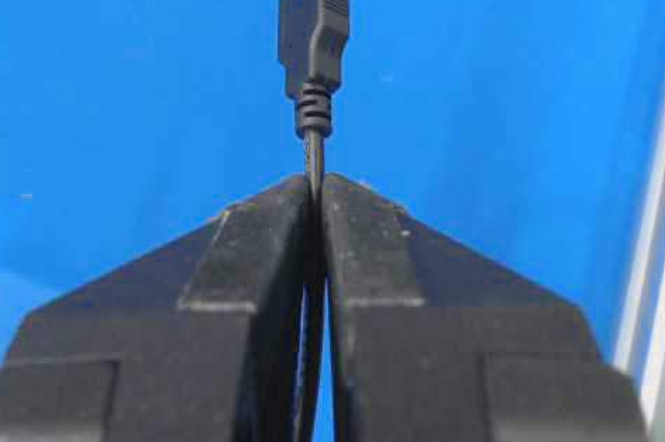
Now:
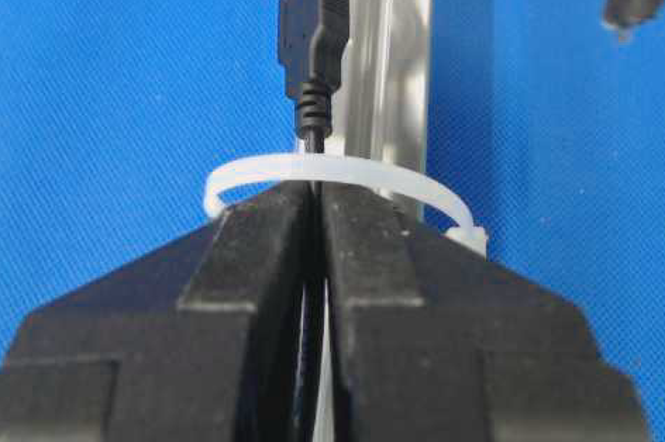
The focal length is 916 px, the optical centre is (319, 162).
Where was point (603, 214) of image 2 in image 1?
out of view
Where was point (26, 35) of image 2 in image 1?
out of view
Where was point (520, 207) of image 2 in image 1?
out of view
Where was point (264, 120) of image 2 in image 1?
[645, 0]
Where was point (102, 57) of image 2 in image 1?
out of view
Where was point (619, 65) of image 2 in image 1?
out of view
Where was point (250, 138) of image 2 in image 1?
[632, 13]
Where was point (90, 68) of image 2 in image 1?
out of view
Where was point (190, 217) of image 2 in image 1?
[577, 68]
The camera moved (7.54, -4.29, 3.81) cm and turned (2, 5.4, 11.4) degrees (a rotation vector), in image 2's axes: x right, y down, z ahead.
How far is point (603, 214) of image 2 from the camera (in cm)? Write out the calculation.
Match in image 1: out of view, so can't triangulate
Estimated depth ≈ 23.9 cm
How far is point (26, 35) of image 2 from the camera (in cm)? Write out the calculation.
Match in image 1: out of view, so can't triangulate
Estimated depth ≈ 25.0 cm
